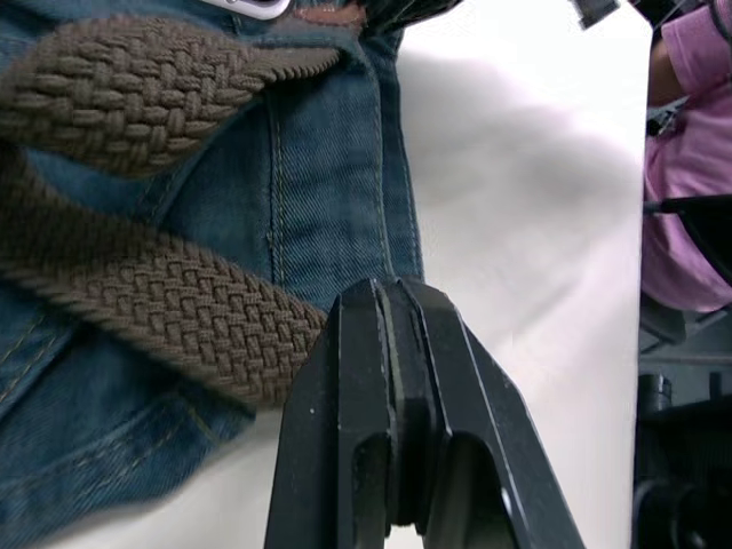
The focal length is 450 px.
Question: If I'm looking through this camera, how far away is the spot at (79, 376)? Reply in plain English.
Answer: The spot at (79, 376) is at a depth of 102 millimeters.

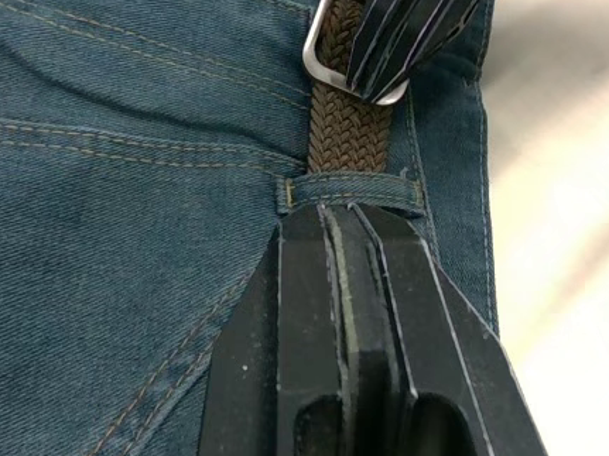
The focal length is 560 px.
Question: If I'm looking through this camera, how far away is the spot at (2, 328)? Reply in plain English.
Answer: The spot at (2, 328) is at a depth of 155 millimeters.

